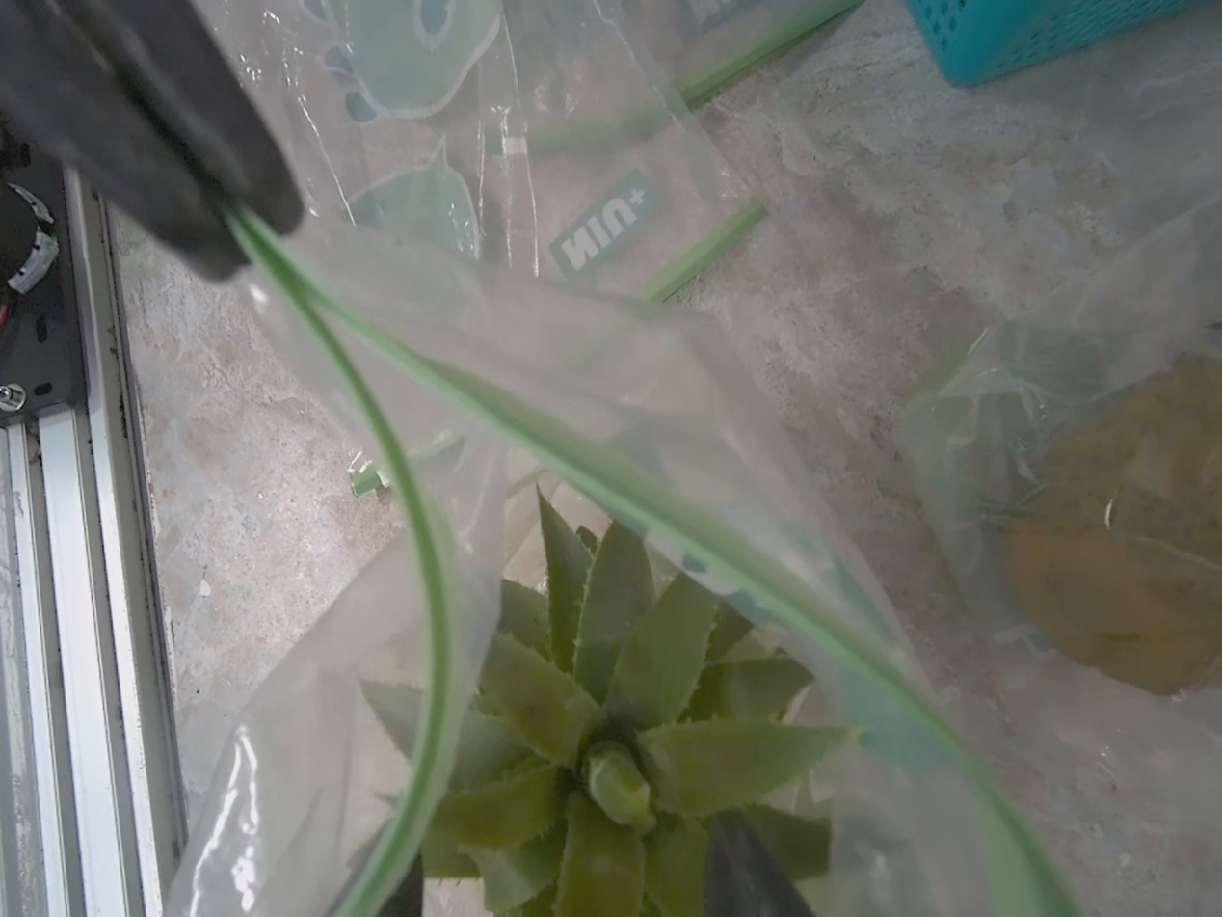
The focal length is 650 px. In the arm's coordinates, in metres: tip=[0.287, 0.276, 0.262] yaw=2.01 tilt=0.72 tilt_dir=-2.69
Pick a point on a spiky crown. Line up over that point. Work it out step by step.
Spiky crown: pixel (606, 741)
Spot straight below the gripper: (568, 817)
Error right in the image: about 0.007 m
Error up in the image: about 0.011 m
Image right, in the arm's axes = (cos(yaw), sin(yaw)) = (cos(2.01), sin(2.01)) = (-0.425, 0.905)
Image up, in the arm's axes = (-sin(yaw), cos(yaw)) = (-0.905, -0.425)
Move = error right * image right + error up * image up = 0.007 * (-0.425, 0.905) + 0.011 * (-0.905, -0.425) = (-0.013, 0.002) m
Target = tip + move = (0.287, 0.276) + (-0.013, 0.002) = (0.274, 0.278) m
Distance to move = sqrt((-0.013)^2 + 0.002^2) = 0.013 m
Lined up before the move (within 0.02 m)? 0.013 < 0.02, so yes
